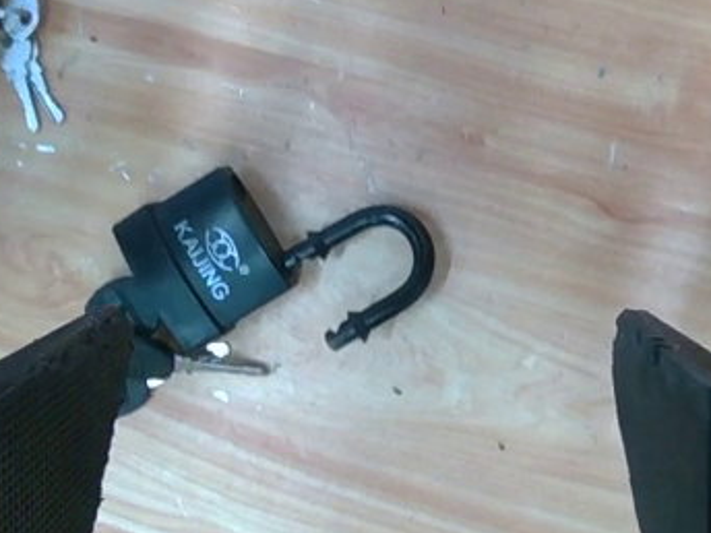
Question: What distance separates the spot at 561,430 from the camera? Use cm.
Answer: 32.7cm

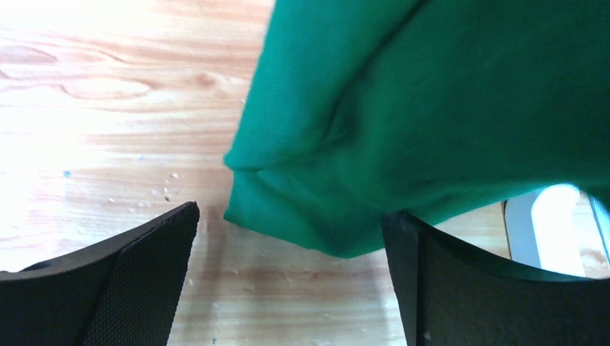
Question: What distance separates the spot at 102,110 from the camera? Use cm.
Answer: 16.7cm

